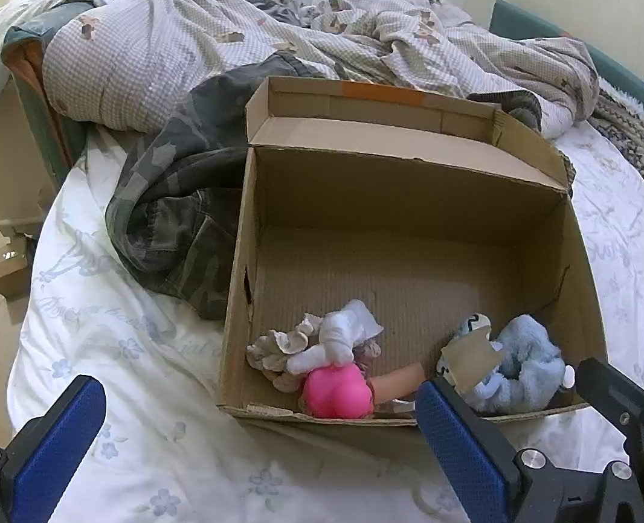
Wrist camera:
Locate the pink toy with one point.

column 334, row 390

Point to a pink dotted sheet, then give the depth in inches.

The camera can't see the pink dotted sheet from here.

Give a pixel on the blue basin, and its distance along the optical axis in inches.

I can't find the blue basin in this picture.

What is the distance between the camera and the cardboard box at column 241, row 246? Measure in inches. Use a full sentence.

The cardboard box at column 241, row 246 has a depth from the camera of 8.7 in.

